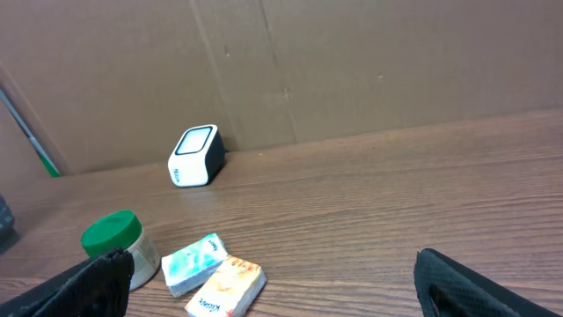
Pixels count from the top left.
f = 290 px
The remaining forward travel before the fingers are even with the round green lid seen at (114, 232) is 0.200m.
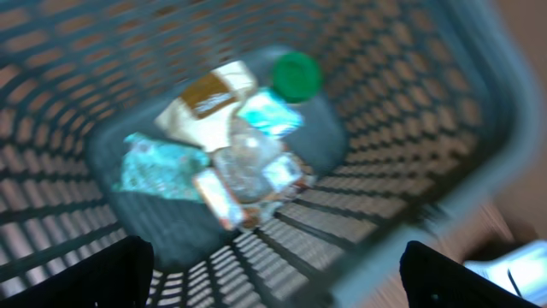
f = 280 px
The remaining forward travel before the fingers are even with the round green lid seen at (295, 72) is 0.317m.
